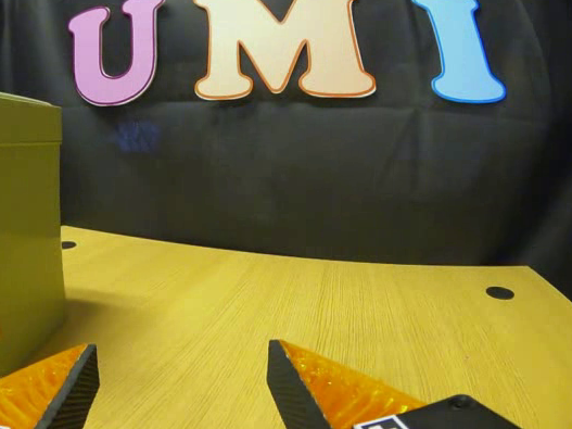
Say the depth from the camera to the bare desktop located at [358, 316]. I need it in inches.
19.3 inches.
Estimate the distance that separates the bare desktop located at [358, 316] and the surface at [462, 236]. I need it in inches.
13.9 inches.
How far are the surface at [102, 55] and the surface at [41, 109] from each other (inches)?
22.7 inches.
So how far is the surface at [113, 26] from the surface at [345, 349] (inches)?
35.7 inches.
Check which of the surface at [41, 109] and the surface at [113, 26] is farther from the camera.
The surface at [113, 26].
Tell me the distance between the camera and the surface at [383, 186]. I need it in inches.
26.7 inches.
